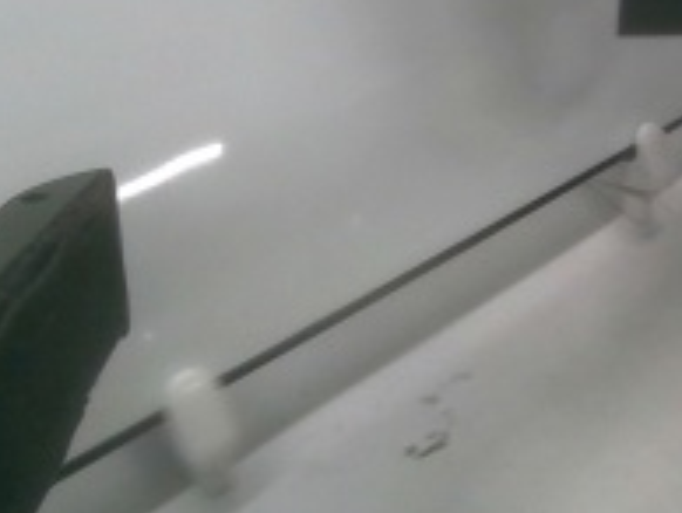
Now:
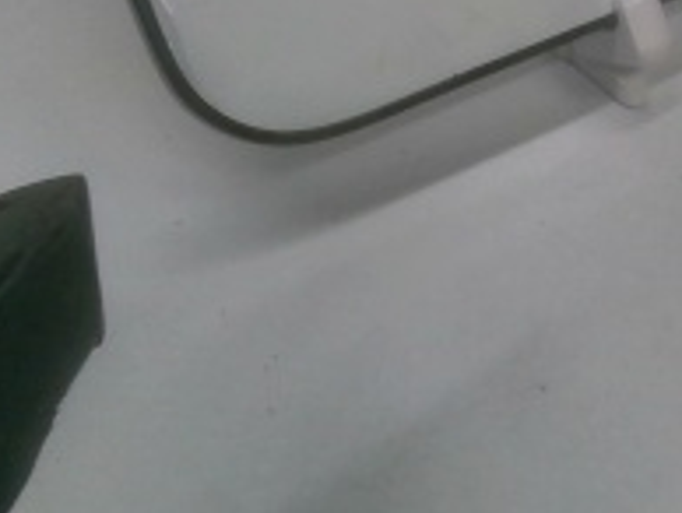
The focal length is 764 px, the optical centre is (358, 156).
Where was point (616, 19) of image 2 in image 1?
[164, 418]
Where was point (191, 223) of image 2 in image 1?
out of view
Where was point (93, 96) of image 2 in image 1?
out of view
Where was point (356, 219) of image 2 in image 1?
out of view
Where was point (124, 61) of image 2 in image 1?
out of view
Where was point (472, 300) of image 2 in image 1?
out of view
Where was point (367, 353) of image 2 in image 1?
out of view
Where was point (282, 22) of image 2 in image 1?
out of view
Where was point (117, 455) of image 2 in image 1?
out of view
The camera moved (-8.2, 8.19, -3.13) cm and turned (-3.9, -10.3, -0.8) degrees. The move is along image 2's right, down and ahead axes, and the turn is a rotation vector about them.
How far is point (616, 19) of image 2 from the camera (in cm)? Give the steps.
Same point in image 1: (164, 418)
Lens distortion: small
Corrected for the turn = (164, 418) rotated by (3.9, 10.3, 0.8) degrees = (305, 353)
Shift in y = 353 - 19 = 334 px
Pixels from centre = 353 - 156 = 197 px
Depth = (focal length · move down - pixels from centre · move ahead) / shift = (764 · 8.19 - 197 · (-3.13)) / 334 = (6257.16 - (-616.61)) / 334 = 6873.77 / 334 = 20.6 cm
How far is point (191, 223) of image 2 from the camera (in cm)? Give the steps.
Same point in image 1: out of view, so can't triangulate
Depth by eye ≈ 19.3 cm
